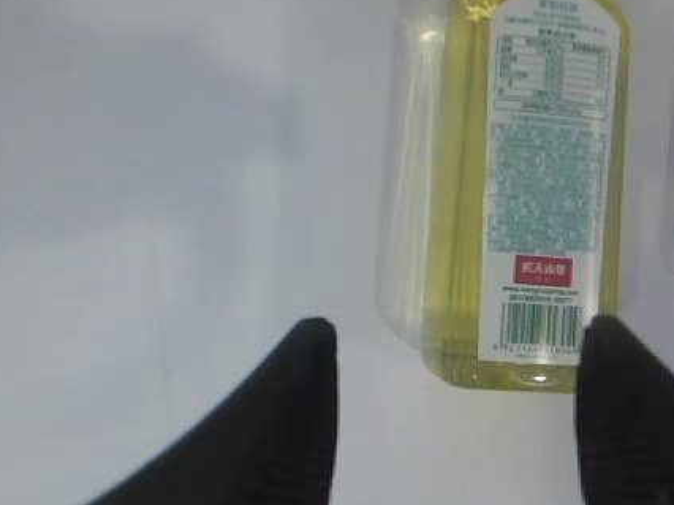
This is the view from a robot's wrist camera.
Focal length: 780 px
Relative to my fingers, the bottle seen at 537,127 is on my right.
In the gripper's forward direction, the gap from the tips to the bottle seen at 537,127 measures 5 inches.
